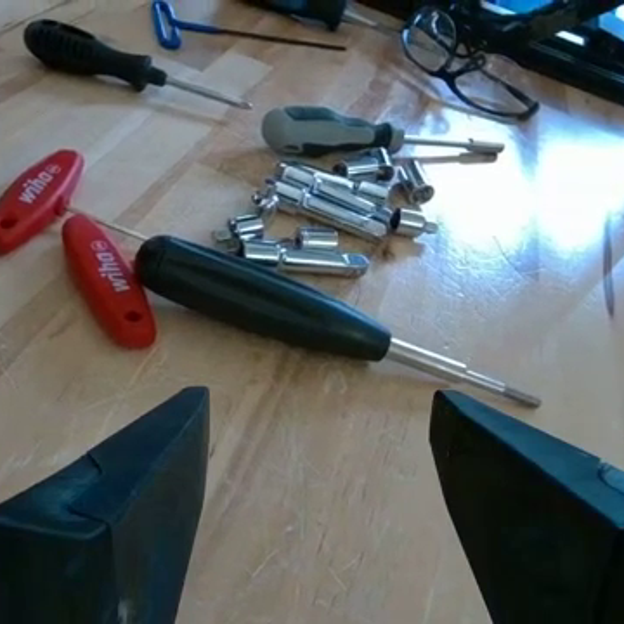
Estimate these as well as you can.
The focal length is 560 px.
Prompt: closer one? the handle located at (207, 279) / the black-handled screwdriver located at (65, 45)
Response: the handle

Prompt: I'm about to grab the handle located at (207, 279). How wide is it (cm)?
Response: 2.9 centimeters

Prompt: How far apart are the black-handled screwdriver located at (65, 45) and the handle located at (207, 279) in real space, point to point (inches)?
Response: 8.9 inches

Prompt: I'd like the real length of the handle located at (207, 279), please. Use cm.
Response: 12.0 centimeters

